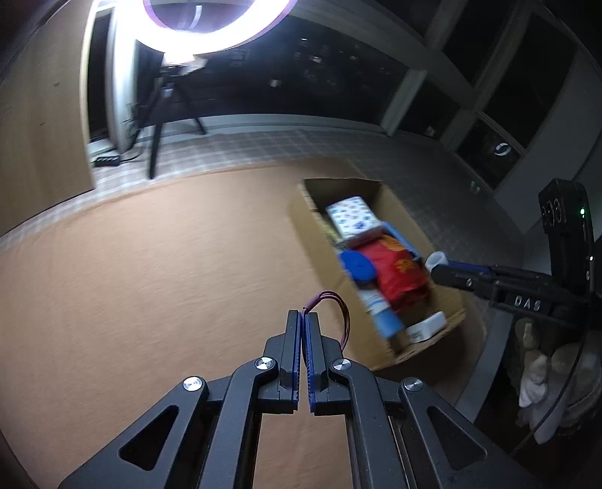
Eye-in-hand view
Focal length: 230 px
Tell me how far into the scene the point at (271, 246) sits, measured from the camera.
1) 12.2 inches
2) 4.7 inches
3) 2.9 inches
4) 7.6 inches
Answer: 1
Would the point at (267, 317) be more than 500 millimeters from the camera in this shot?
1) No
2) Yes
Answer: 1
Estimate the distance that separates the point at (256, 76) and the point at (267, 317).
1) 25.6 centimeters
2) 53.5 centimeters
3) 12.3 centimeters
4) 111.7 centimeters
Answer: 2
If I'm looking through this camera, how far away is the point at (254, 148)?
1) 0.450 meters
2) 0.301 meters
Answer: 1
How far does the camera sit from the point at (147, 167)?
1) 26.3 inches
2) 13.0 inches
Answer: 2
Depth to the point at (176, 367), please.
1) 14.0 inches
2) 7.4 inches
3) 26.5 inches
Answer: 2
